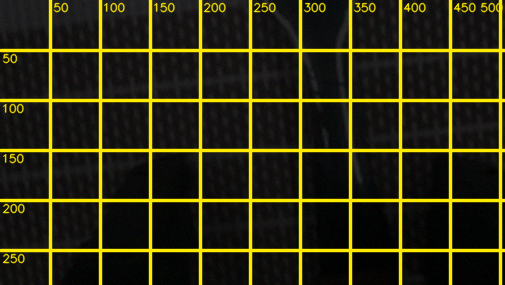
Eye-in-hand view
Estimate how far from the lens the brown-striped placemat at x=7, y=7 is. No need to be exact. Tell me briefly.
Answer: The brown-striped placemat at x=7, y=7 sits about 105 mm away.
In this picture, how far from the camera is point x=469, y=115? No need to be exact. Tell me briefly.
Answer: Maybe 108 mm.
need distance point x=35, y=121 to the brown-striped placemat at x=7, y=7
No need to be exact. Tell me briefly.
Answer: Straight line: 20 mm.
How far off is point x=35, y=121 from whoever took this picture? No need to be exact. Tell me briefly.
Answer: 107 mm from the camera.
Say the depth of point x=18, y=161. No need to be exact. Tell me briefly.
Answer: Approximately 108 mm.
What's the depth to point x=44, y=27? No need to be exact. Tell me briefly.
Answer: Roughly 106 mm.
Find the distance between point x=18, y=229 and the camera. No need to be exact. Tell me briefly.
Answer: About 109 mm.
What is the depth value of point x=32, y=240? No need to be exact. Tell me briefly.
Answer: 109 mm, roughly.
